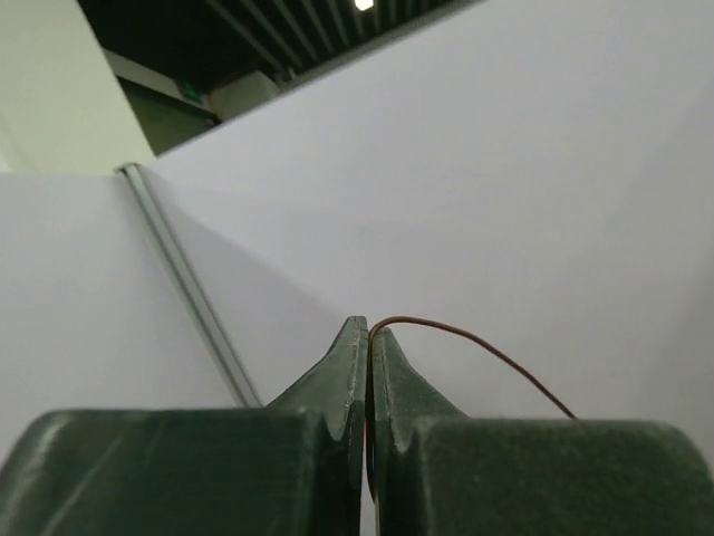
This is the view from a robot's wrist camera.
[INFO] the point at [76, 159] to the point at [281, 50] dist (inches): 112.7
[INFO] the point at [281, 50] range from camera (inches): 141.0
[INFO] the point at [27, 296] depth estimate (inches): 19.0
[INFO] the point at [76, 159] depth (inches): 42.0
[INFO] the point at [105, 241] camera distance (inches): 24.7
[INFO] true distance the point at [542, 377] to the point at [94, 123] (inches): 45.2
[INFO] proximity winner the point at [94, 123] vs the point at [542, 377]: point at [542, 377]
[INFO] Distance (the point at [105, 241], the point at [666, 141]) (inches): 30.7
